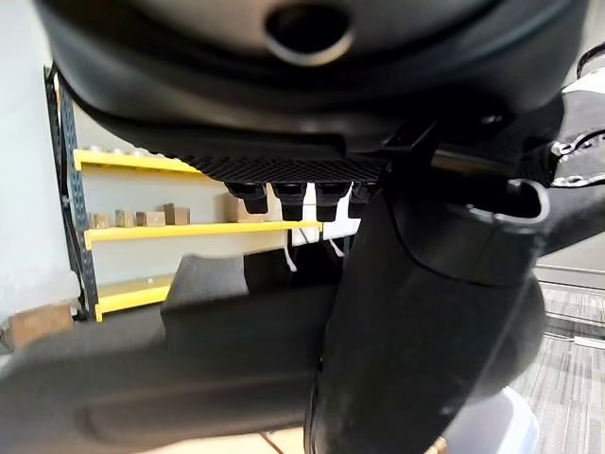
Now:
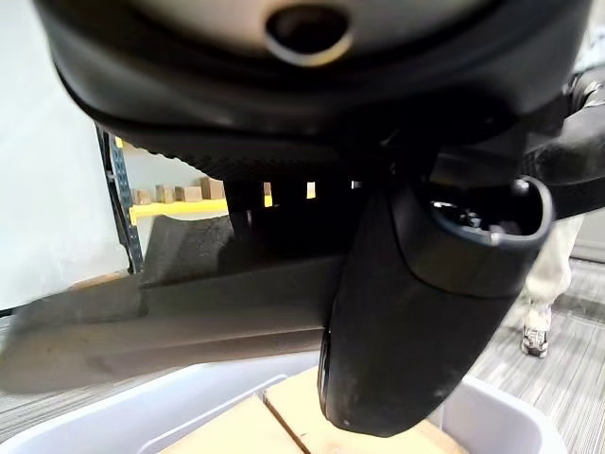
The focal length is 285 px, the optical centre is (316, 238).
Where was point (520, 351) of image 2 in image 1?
hidden
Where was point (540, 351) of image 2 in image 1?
hidden
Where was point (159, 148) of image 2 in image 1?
on the gripper
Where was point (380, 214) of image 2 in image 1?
on the gripper
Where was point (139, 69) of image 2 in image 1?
on the gripper
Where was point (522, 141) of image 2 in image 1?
on the gripper
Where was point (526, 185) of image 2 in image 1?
on the gripper
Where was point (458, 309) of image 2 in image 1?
on the gripper
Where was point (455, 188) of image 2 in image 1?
on the gripper
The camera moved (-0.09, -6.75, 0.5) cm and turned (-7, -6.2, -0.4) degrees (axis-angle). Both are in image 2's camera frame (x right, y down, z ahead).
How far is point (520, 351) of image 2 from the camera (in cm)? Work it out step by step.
In image 1: hidden, so can't triangulate
Depth by eye ~ 102.1 cm
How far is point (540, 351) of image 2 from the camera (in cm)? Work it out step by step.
In image 1: hidden, so can't triangulate
Depth by eye ~ 100.5 cm
